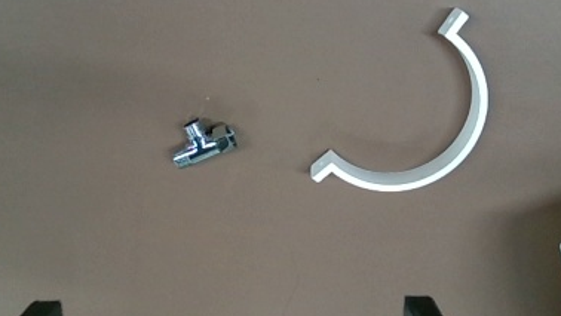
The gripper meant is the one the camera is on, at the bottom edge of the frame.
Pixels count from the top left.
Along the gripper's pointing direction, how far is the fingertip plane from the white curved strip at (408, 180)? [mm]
353mm

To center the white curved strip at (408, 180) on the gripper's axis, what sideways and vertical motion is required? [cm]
13cm to the right; 5cm down

